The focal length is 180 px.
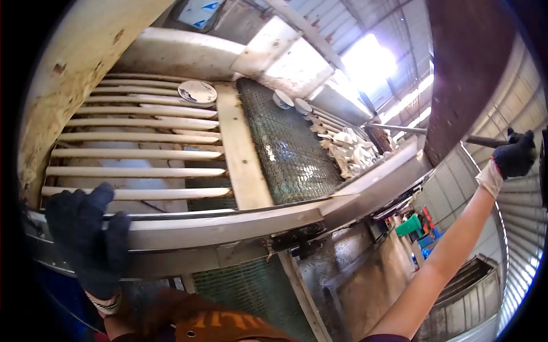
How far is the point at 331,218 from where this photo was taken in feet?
1.489

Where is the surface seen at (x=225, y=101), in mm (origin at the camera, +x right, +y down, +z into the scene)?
(-232, -258, 597)

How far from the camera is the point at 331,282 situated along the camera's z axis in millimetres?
1959

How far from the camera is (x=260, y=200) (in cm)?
43.2

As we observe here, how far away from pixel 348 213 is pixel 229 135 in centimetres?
42.4

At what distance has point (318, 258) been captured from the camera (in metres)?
2.126

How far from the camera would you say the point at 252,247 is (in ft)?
1.422

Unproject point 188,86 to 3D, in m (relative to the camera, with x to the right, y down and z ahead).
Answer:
(-0.370, -0.312, 0.533)

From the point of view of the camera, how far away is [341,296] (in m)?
1.908

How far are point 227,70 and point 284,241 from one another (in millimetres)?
711

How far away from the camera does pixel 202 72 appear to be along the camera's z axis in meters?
0.605

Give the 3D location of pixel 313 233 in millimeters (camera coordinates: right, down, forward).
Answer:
(69, 168, 432)

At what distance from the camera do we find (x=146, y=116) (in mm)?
417

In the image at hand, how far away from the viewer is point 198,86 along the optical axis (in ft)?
1.832
